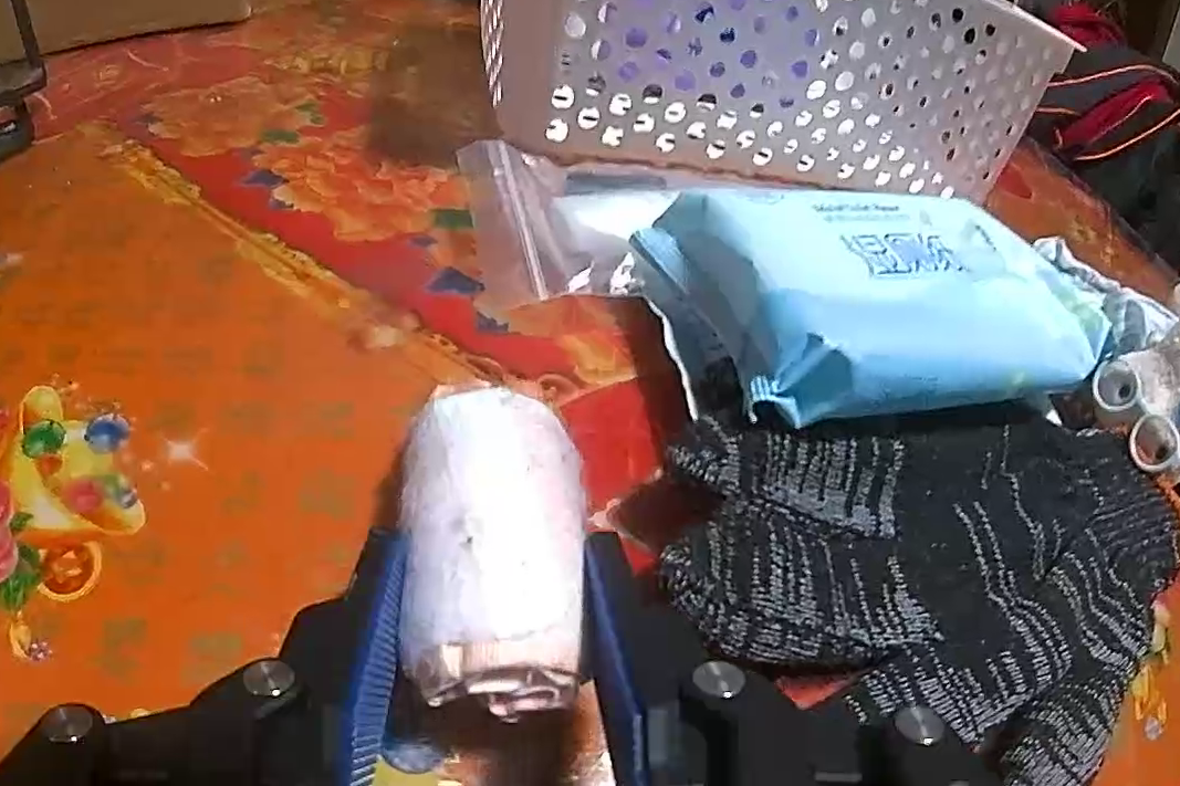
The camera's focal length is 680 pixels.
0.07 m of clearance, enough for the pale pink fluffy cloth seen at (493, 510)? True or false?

True

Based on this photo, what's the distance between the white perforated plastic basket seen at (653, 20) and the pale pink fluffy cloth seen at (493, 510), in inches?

7.7 in or so.

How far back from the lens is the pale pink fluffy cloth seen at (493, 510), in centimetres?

Approximately 11.1 cm.

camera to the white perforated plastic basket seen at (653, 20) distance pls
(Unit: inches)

It's 8.7 in away.

